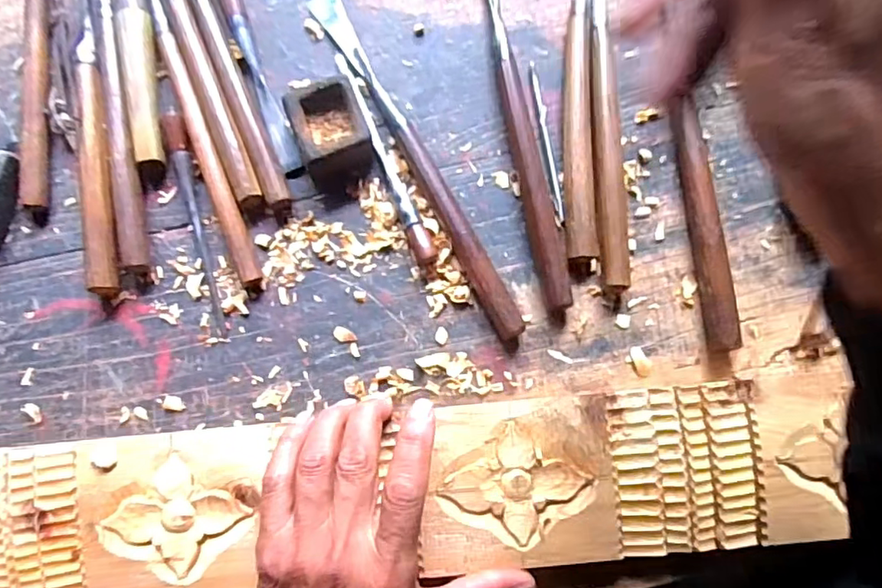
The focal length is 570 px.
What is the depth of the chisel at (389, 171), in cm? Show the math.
Edges: (341, 53), (429, 274)
Actual span ≈ 15.4 cm
Span in the image = √((429 - 341)² + (274 - 53)²) = 238 px
Depth = focal length × actual span / span in the image = 570 × 15.4 / 238 = 36.9 cm
